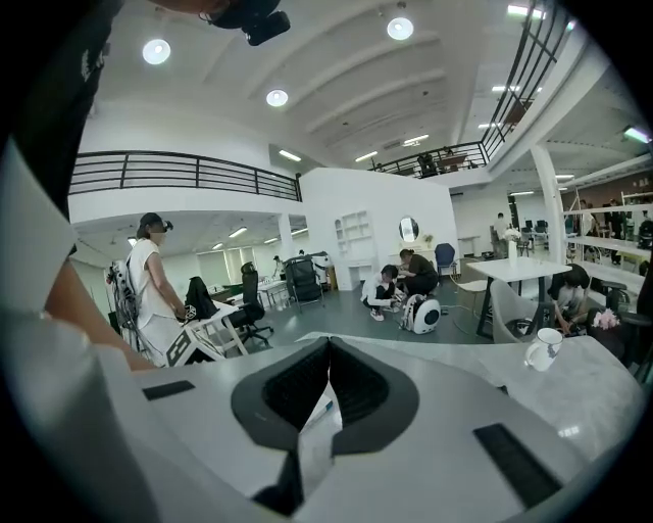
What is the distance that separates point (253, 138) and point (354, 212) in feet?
12.46

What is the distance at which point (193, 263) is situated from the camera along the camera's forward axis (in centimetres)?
561.4

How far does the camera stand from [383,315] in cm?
215.6

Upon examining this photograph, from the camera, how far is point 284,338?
6.752ft

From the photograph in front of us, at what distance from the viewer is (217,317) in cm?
116.2

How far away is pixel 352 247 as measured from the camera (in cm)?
402.6

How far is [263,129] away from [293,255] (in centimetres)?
425.1

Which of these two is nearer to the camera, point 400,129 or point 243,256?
point 400,129

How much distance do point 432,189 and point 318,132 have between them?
17.491ft

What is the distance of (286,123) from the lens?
172.80 inches

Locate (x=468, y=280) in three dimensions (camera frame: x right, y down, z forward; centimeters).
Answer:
(306.3, 39.8, 269.4)

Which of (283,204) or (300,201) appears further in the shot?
(300,201)

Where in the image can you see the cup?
[541, 349]

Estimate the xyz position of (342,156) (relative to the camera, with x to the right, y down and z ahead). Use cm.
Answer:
(66.0, -553.8, 713.5)

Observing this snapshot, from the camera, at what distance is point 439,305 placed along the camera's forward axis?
141.0 centimetres

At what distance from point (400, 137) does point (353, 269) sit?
273.22 inches

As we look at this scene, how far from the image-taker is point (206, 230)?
4.04 meters

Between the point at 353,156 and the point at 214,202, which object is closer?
the point at 214,202
